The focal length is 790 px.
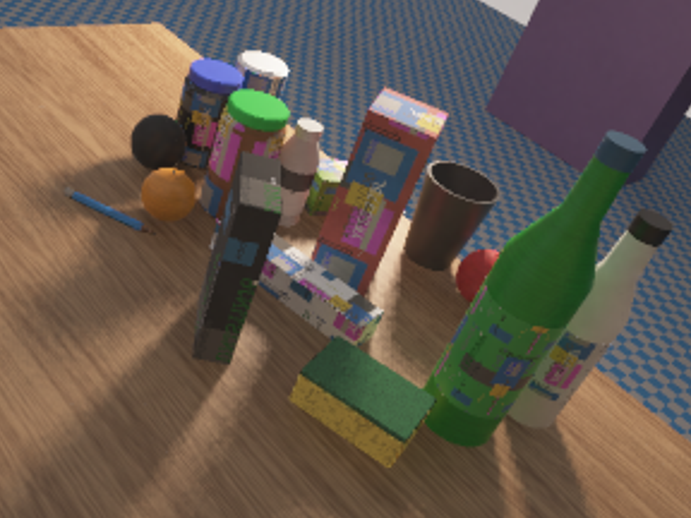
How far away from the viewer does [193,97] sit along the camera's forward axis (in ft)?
3.02

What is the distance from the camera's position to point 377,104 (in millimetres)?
781

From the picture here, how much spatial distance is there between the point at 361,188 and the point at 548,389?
264 millimetres

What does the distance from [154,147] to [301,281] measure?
0.826ft

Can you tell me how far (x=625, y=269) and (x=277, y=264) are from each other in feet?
1.05

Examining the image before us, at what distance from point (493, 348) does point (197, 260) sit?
1.065ft

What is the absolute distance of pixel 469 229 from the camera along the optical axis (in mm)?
927

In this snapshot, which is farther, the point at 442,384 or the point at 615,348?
the point at 615,348

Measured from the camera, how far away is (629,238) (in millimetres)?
696

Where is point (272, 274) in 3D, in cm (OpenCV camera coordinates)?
(-7.7, 1.6, 80.9)

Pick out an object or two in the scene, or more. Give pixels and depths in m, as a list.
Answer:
- bottle (526, 303): 0.646 m
- box (238, 257): 0.642 m
- cup (447, 214): 0.911 m

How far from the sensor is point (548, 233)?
0.64 meters

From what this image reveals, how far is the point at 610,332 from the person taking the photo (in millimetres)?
724

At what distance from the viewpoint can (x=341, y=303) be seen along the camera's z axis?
2.585ft

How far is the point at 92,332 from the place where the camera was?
686 millimetres

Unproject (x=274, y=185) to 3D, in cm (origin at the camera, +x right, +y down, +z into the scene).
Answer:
(-6.0, -6.0, 65.2)
